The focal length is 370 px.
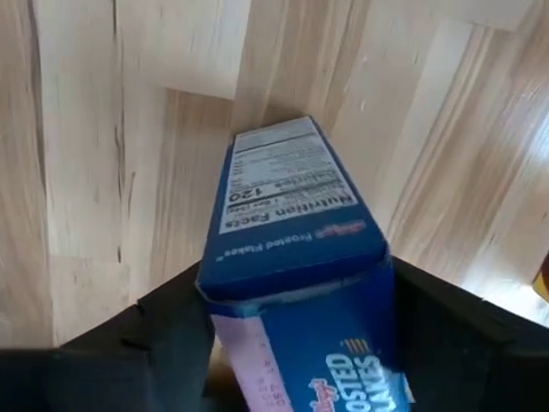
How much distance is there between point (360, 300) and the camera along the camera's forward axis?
77 mm

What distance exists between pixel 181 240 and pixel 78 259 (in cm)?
5.9

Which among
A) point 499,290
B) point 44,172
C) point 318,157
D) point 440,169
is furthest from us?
point 499,290

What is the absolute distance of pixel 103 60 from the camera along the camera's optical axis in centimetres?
16.6

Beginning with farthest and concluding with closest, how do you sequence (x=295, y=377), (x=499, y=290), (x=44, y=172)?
(x=499, y=290) > (x=44, y=172) > (x=295, y=377)

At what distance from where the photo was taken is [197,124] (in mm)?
183

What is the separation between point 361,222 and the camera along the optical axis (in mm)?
84

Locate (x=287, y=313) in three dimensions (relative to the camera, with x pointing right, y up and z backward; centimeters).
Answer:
(0.3, -2.2, -7.7)

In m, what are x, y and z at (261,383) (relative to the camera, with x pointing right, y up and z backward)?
(-0.003, -0.042, -0.086)

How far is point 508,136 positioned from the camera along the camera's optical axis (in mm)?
203

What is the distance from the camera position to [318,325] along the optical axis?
0.259 feet

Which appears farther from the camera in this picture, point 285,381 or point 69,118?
point 69,118

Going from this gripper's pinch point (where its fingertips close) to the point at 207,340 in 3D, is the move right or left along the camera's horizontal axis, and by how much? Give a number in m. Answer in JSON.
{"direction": "left", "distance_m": 0.025}

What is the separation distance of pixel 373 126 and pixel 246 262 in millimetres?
137

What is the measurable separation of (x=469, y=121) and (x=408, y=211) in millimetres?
57

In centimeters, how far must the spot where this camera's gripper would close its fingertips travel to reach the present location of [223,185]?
3.9

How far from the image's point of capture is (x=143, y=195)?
0.640ft

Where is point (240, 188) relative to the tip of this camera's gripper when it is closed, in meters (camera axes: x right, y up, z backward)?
(-0.019, 0.024, -0.009)

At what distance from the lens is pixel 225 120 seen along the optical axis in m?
0.183

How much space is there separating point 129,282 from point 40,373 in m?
0.196

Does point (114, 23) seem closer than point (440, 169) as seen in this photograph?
Yes

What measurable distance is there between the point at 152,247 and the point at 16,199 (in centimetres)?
7.3

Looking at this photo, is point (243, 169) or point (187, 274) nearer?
point (187, 274)

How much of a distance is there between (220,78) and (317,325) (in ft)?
0.437

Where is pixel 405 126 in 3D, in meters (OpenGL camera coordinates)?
(0.068, 0.042, -0.195)

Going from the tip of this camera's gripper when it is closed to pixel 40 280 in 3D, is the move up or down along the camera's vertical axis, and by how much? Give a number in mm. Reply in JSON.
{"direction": "down", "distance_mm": 25}

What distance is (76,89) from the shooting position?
6.68 inches
